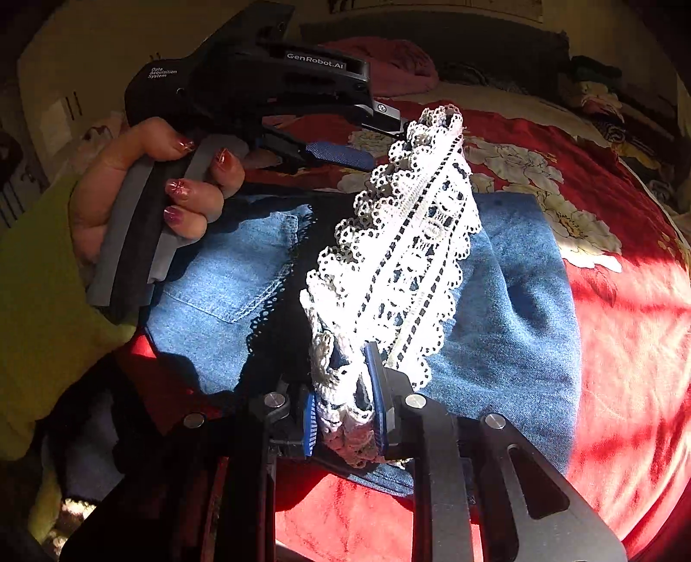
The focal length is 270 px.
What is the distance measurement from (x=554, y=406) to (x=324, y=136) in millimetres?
419

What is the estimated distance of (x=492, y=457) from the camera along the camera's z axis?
5.1cm

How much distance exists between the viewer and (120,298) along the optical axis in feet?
0.355

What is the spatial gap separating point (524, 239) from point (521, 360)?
8.7 cm

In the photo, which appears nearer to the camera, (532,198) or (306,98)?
(306,98)

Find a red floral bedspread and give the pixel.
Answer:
(626, 346)

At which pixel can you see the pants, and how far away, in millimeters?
[510,303], 128 millimeters

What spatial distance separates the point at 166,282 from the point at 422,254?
6.90 inches

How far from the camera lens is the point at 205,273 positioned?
176 millimetres

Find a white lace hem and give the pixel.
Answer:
[402, 260]

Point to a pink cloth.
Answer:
(389, 61)

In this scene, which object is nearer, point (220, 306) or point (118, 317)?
point (118, 317)

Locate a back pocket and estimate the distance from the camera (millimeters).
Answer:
(242, 268), 182 millimeters

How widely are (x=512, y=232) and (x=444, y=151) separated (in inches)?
3.07

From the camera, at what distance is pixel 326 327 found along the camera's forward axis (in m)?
0.108

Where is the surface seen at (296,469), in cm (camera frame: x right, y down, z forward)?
(-2.4, 9.7, 11.2)

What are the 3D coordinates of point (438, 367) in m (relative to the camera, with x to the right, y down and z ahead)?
(0.048, 0.042, 0.123)

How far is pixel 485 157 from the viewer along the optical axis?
0.907 feet

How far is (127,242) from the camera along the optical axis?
107 mm

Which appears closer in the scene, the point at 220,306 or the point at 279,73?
the point at 279,73

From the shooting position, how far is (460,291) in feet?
0.471

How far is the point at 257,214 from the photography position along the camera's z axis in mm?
208
